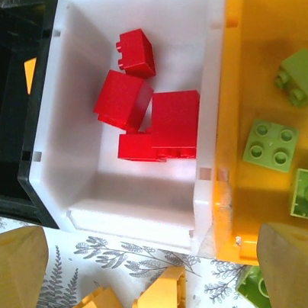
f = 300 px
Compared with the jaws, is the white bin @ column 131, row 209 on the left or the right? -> Left
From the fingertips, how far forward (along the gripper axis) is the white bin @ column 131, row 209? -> 10.7cm
